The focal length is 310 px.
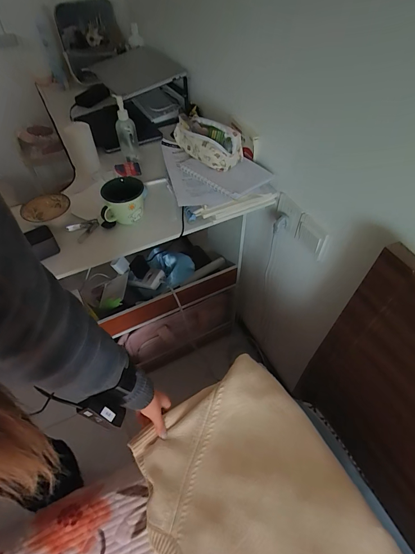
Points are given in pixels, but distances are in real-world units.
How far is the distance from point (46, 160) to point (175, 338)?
0.855m

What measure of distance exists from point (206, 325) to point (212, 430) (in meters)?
0.675

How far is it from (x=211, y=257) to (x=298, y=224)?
458 mm

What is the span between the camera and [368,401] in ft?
2.109

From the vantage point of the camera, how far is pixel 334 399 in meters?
0.755

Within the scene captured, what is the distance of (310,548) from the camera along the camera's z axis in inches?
16.97

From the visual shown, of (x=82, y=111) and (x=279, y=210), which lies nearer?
(x=279, y=210)

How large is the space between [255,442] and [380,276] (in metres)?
0.357

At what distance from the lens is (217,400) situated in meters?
0.599

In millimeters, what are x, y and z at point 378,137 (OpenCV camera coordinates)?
(331, -270, 606)

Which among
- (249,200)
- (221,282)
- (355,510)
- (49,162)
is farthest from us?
(49,162)

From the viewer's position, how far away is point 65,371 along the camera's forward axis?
39.3cm

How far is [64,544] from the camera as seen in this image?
0.643 meters

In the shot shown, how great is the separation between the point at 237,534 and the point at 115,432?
953 millimetres

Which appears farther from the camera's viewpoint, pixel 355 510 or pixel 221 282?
pixel 221 282

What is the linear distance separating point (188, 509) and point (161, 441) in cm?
11.4

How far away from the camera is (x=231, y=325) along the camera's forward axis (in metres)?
1.306

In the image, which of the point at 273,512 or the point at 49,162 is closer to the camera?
the point at 273,512

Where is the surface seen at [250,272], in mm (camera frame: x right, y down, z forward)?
(153, -17, 1117)

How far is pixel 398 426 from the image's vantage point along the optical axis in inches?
23.04

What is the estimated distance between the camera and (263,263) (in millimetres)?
1037

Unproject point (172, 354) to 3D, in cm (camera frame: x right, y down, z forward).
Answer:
(-13.7, 30.2, 122.5)

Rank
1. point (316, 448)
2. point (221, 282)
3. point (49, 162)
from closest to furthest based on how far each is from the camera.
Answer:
1. point (316, 448)
2. point (221, 282)
3. point (49, 162)
